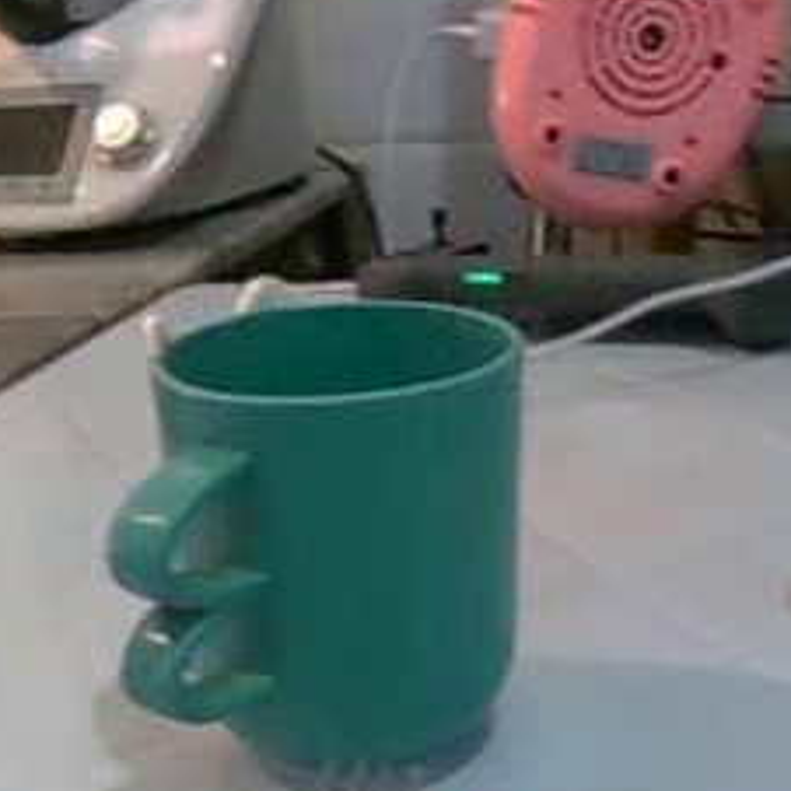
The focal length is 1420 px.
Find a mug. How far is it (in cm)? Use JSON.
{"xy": [320, 540], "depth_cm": 27.3}
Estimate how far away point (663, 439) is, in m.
0.50
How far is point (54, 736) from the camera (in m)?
0.34
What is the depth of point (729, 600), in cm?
38.0
